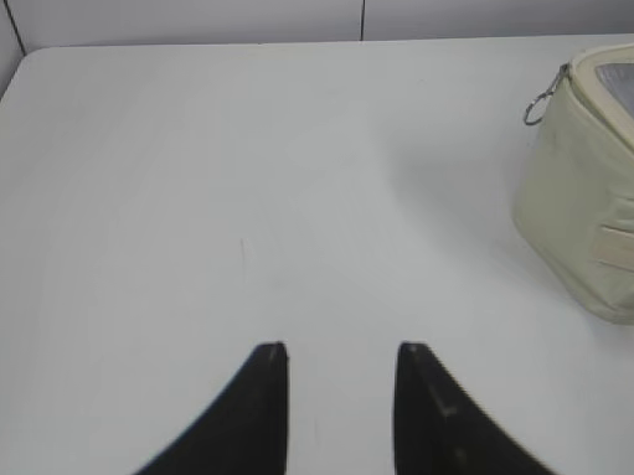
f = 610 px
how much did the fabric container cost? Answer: Can't tell its price from the photo.
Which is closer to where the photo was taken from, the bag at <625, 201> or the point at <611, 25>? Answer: the bag at <625, 201>
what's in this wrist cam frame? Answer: A mostly empty white surface with a beige-green fabric bin or bag partly in view at the right edge, and two dark gripper fingers at the bottom.
